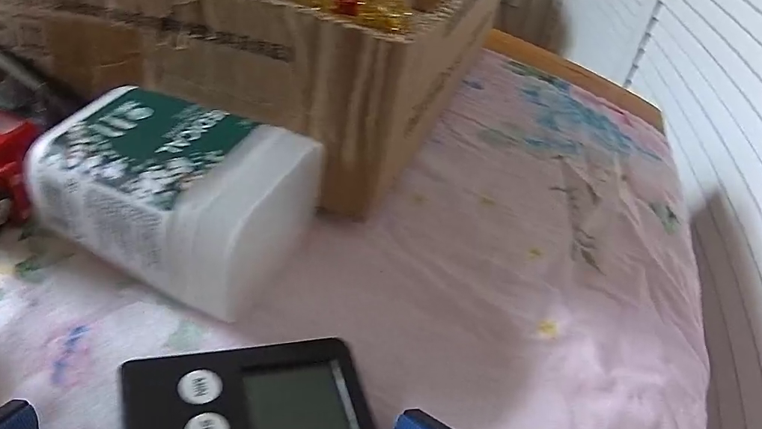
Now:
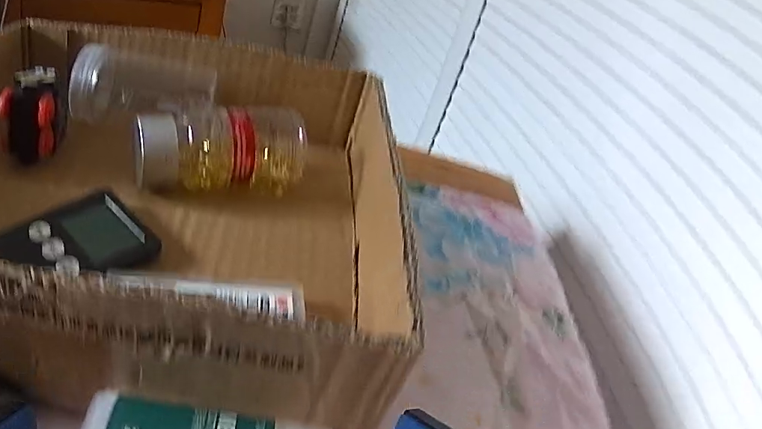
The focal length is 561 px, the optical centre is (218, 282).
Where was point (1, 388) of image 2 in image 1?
[63, 96]
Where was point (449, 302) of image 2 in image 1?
[543, 156]
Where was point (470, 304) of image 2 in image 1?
[567, 165]
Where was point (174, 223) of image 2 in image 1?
hidden
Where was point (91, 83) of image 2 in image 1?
out of view
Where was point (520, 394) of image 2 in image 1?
[596, 251]
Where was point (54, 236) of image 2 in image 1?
hidden
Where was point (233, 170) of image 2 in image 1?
out of view
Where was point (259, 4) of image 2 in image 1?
out of view
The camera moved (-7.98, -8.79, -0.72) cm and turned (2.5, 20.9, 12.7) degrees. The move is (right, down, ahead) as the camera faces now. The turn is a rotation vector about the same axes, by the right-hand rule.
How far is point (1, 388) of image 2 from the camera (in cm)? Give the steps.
In image 1: (63, 96)
Lens distortion: too large to triangulate
Estimated depth ~ 20.1 cm
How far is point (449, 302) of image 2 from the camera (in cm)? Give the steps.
In image 1: (543, 156)
Lens distortion: too large to triangulate
Estimated depth ~ 29.9 cm
